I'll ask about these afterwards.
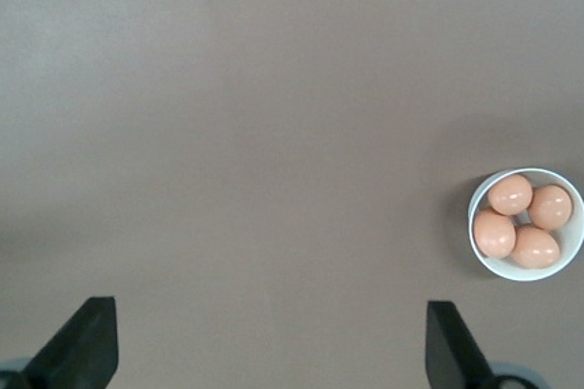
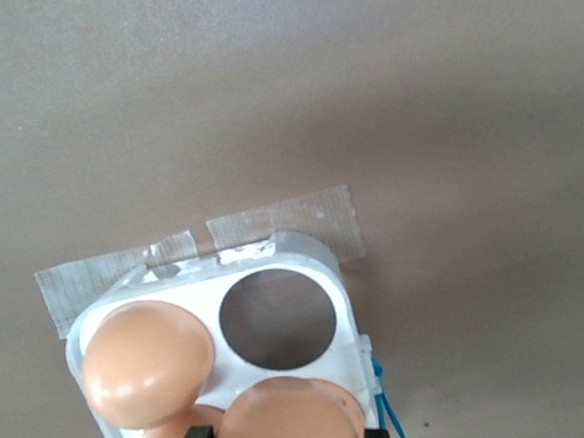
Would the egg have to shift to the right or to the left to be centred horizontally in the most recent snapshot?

Right.

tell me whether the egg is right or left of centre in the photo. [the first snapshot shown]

Right.

